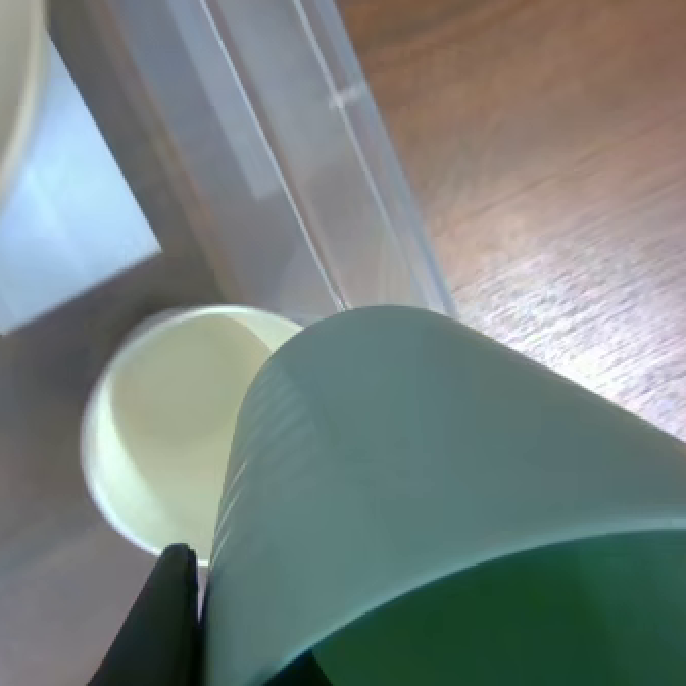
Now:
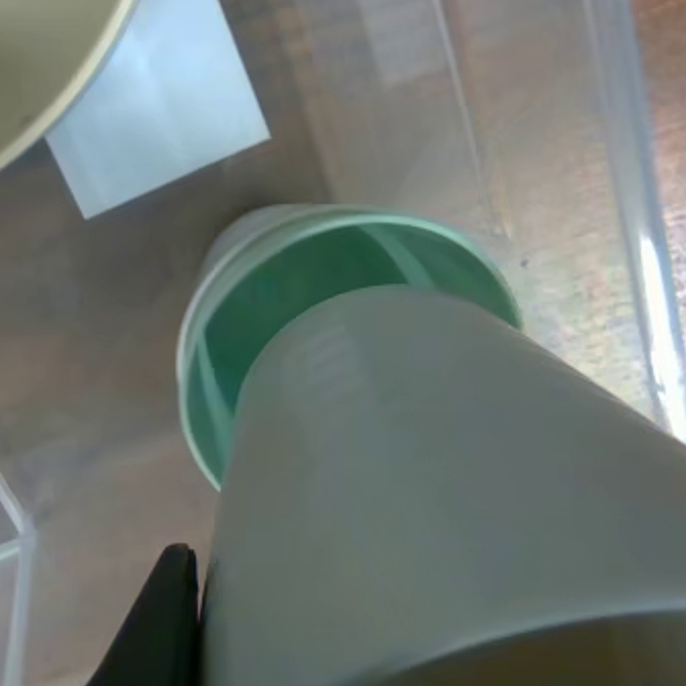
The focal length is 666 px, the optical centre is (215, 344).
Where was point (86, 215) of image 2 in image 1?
[2, 332]
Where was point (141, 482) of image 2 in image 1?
[79, 579]
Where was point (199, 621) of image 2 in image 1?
on the gripper
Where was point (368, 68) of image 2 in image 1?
[237, 171]
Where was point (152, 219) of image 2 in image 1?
[59, 325]
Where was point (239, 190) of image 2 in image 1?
[137, 290]
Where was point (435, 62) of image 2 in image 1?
[296, 160]
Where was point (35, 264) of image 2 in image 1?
out of view
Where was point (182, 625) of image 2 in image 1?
on the gripper
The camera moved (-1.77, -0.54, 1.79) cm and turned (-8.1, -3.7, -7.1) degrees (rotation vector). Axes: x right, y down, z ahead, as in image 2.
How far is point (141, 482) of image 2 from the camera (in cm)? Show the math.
Match in image 1: (79, 579)
Lens distortion: small
Corrected for the turn = (79, 579) rotated by (8.1, 3.7, 7.1) degrees = (106, 461)
Shift in x = 106 - 141 = -35 px
Pixels from centre = 106 - 215 = -109 px
Depth = (focal length · move right - pixels from centre · move ahead) / shift = (666 · (-1.77) - (-109) · 1.79) / (-35) = (-1178.82 - (-195.11)) / (-35) = -983.71 / (-35) = 28.1 cm
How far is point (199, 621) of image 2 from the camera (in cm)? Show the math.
Match in image 1: it moves with the camera, so can't triangulate
Depth by eye ≈ 7.7 cm
